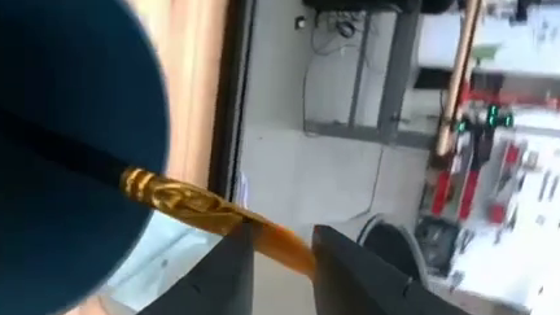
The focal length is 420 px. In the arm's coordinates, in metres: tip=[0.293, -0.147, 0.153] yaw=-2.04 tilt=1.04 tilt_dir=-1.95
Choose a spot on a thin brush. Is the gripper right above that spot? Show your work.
Thin brush: at (178, 200)
Going straight down, the gripper lands at: (141, 233)
Offset right in the picture ≈ -0.011 m (measured parallel to the ground, though from here the point appears right of the landing spot)
Offset up in the picture ≈ 0.018 m
Picture right, in the arm's axes = (cos(yaw), sin(yaw)) = (cos(-2.04), sin(-2.04)) = (-0.452, -0.892)
Picture up, in the arm's axes = (-sin(yaw), cos(yaw)) = (0.892, -0.452)
Move = offset right × picture right + offset up × picture up = -0.011 × (-0.452, -0.892) + 0.018 × (0.892, -0.452) = (0.021, 0.002) m
Target = tip + move = (0.293, -0.147) + (0.021, 0.002) = (0.314, -0.145) m
Length of the move = √(0.021² + 0.002²) = 0.021 m
Lined up (within 0.02 m)? 0.021 ≥ 0.02, so no
